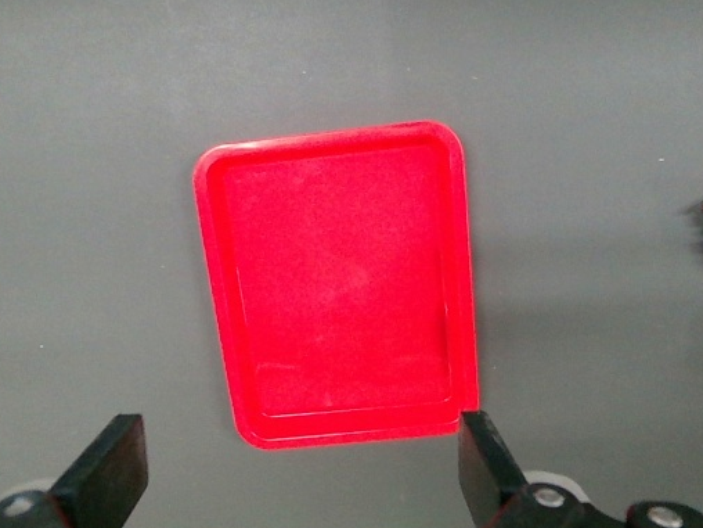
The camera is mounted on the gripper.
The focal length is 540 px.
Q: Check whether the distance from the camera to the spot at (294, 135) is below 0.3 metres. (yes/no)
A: no
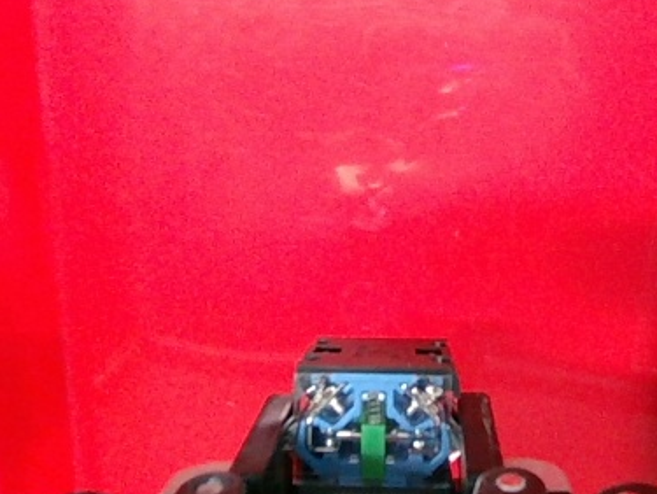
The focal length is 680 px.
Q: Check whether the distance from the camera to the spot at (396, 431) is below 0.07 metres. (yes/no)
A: no
